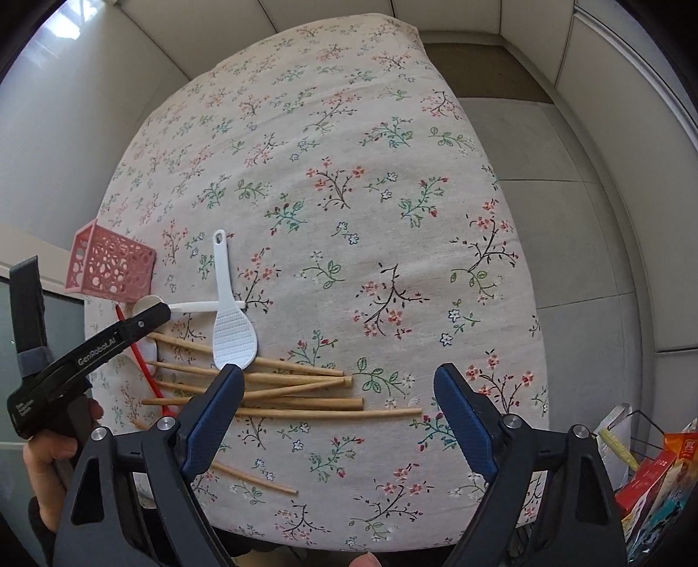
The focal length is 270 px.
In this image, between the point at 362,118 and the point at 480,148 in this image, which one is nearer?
the point at 480,148

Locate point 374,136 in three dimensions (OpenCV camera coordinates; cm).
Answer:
(3.2, -15.1, 22.2)

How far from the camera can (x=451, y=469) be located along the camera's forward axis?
0.516 ft

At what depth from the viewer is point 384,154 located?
0.215 metres

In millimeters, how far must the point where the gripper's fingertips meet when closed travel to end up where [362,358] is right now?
65

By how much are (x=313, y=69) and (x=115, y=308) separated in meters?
0.416

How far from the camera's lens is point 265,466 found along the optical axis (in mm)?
194

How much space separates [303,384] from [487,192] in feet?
0.697

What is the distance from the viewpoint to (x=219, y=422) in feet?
0.274

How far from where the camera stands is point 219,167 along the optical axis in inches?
10.92

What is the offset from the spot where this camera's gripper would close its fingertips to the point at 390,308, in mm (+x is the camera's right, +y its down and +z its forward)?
(35, -27, 64)

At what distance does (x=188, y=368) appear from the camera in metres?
0.223

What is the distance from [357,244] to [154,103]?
93.4 cm

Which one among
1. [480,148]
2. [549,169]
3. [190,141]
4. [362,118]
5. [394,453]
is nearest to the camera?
[394,453]

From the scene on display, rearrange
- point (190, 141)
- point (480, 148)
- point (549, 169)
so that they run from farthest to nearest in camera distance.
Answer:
point (549, 169) > point (190, 141) > point (480, 148)

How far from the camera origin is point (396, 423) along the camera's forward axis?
176 mm

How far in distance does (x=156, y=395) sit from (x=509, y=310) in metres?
0.344

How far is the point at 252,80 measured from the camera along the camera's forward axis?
12.09 inches

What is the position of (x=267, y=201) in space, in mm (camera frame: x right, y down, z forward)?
(-71, -90, 240)

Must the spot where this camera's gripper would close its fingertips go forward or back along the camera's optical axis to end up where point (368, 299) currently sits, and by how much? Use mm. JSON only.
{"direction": "forward", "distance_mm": 69}

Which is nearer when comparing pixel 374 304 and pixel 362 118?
pixel 374 304

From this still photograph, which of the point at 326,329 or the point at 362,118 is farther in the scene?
the point at 362,118

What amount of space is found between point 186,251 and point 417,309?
0.802 ft

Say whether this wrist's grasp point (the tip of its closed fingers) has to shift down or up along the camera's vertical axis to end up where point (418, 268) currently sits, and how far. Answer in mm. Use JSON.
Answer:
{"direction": "up", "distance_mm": 56}

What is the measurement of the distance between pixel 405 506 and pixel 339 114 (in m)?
0.375

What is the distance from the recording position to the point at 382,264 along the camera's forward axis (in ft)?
0.656

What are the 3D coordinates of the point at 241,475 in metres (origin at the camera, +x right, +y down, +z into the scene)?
(-0.092, 0.167, 0.194)
